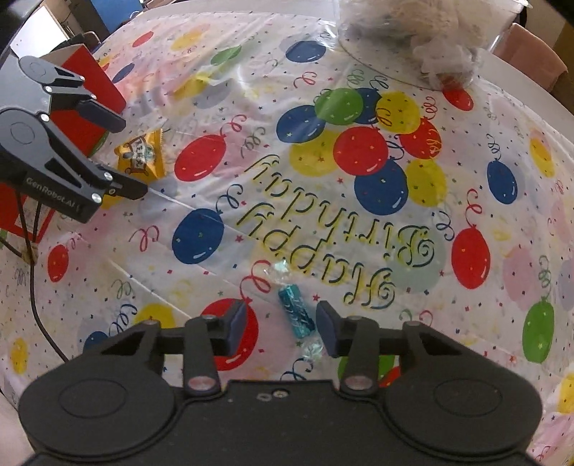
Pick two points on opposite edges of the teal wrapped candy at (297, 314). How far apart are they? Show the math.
True size ≈ 3.6 cm
Edges: (285, 285), (307, 336)
Apparent size = sqrt((307 - 285)^2 + (336 - 285)^2) = 56 px
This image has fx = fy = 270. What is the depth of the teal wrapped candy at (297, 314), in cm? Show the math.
Distance from the camera = focal length * true size / apparent size = 270 * 3.6 / 56 = 17.4 cm
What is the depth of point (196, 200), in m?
0.20
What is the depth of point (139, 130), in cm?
23.9
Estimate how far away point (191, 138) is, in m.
0.22
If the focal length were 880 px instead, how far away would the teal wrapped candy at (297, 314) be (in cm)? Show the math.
Distance from the camera = focal length * true size / apparent size = 880 * 3.6 / 56 = 56.6 cm
